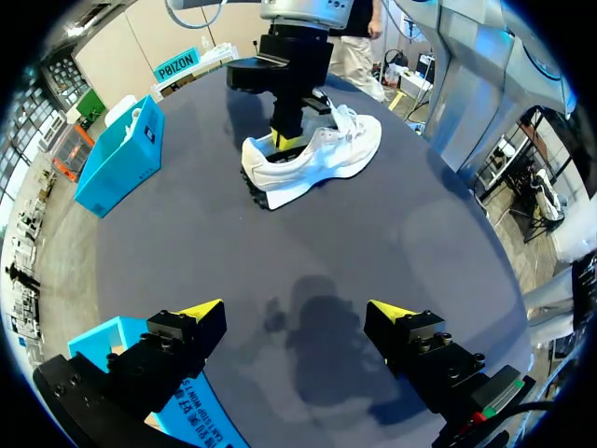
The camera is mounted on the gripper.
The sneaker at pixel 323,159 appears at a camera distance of 28.9 centimetres.
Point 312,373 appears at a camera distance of 23.1 centimetres.
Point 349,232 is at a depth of 31.0 centimetres.
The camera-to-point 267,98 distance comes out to 50.2 centimetres.
